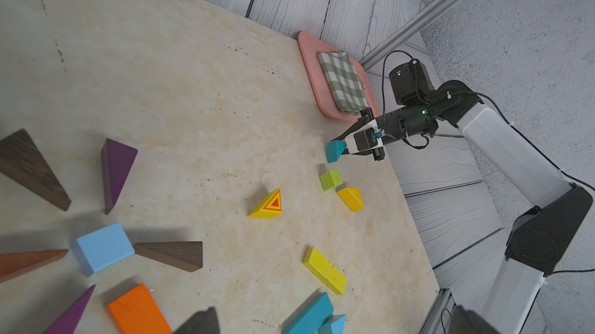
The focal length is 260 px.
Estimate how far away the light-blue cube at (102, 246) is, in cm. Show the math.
Real span ≈ 2.9 cm
Endpoints: (96, 231), (111, 265)
Span in the image = √((111 − 96)² + (265 − 231)²) = 37 px
Depth = focal length × real span ÷ span in the image = 260 × 2.9 ÷ 37 = 20.4 cm
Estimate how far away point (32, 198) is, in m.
0.214
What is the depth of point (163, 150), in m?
0.306
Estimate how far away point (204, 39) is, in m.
0.414
